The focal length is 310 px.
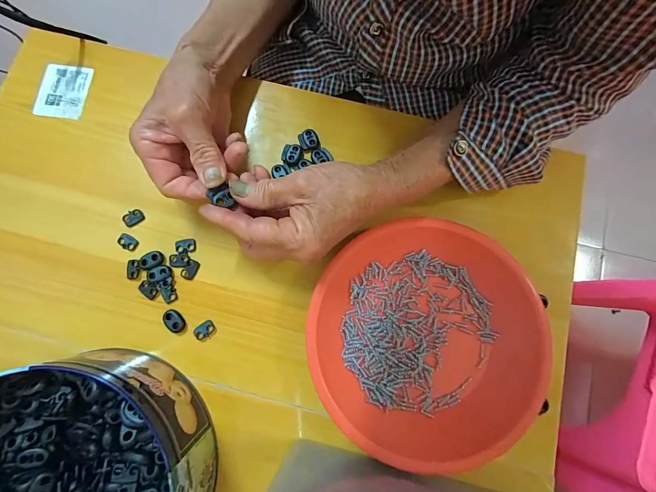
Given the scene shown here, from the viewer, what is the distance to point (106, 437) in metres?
0.210

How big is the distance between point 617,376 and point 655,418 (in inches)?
2.88

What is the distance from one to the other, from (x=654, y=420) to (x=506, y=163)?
1.525ft

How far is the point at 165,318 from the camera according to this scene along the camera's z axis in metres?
0.275

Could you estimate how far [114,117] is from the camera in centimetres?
42.6

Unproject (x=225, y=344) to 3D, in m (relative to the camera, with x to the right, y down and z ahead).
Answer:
(-0.092, 0.088, 0.279)

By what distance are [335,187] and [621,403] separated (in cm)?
59.4

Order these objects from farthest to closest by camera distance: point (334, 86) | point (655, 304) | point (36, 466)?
point (655, 304) → point (334, 86) → point (36, 466)

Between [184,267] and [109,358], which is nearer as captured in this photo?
[109,358]

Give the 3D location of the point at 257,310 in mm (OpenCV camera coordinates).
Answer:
(-64, 59, 282)

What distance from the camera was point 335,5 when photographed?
29.0 centimetres

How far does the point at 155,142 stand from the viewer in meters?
0.241

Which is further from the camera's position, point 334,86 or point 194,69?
point 334,86

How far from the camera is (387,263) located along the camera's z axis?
0.290 meters

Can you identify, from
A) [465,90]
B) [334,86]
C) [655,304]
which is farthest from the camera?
[655,304]

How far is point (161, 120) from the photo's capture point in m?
0.237

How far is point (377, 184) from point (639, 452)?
0.545 metres

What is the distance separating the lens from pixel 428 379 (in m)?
0.273

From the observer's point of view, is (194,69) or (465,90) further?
(465,90)

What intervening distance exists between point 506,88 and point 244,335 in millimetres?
310

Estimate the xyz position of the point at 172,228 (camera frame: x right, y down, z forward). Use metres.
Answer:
(-0.148, -0.017, 0.293)

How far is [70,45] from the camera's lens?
347 mm

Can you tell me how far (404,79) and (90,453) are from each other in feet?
1.377
